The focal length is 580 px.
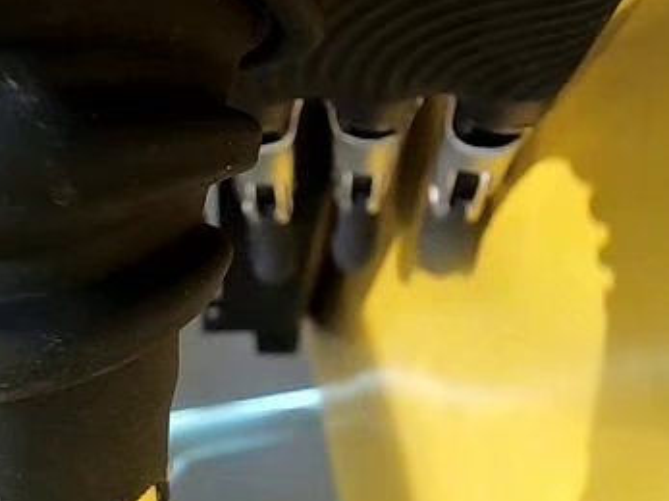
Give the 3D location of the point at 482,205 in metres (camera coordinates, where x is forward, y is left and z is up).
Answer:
(0.172, -0.041, 0.012)

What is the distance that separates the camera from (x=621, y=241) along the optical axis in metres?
0.15

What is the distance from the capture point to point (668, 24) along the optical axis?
0.14 metres

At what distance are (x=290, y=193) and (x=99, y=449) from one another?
101mm

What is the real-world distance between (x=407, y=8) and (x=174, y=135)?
0.140ft

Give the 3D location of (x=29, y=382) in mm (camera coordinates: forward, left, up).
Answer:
(58, 32, -14)

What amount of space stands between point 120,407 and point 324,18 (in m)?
0.06

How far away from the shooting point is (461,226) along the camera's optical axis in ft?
0.56

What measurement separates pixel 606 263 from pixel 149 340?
125 millimetres

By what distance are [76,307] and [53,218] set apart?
11 millimetres

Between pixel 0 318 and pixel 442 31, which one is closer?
pixel 0 318

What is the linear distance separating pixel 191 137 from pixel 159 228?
11mm

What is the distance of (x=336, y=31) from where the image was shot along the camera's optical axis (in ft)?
0.29

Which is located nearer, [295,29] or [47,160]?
[47,160]

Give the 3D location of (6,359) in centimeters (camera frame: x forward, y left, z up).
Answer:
(5.6, 3.4, -1.1)

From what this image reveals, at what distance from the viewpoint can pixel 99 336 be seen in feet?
0.20

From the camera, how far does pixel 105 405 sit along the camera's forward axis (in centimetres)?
6.8

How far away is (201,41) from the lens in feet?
0.21

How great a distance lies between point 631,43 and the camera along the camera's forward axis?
0.14 metres

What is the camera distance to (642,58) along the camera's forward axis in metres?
0.14
